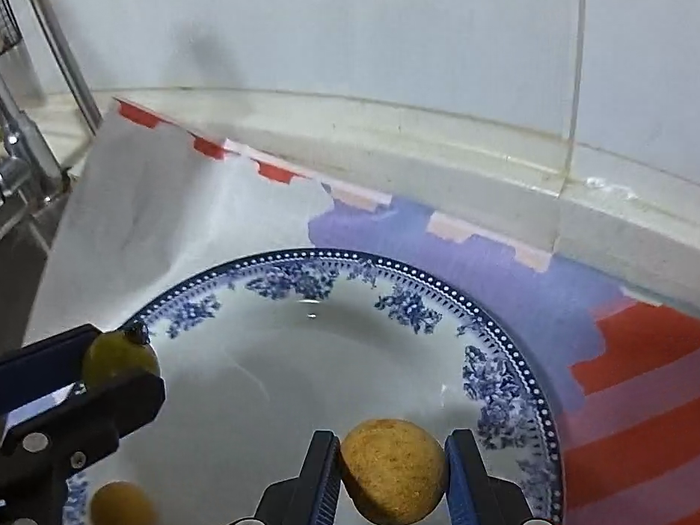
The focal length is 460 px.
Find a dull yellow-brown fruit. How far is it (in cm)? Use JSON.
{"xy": [395, 468], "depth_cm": 10.7}
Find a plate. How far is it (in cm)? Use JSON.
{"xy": [279, 347], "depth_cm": 19.7}
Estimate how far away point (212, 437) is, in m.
0.18
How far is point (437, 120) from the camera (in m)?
0.20
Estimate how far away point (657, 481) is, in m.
0.14
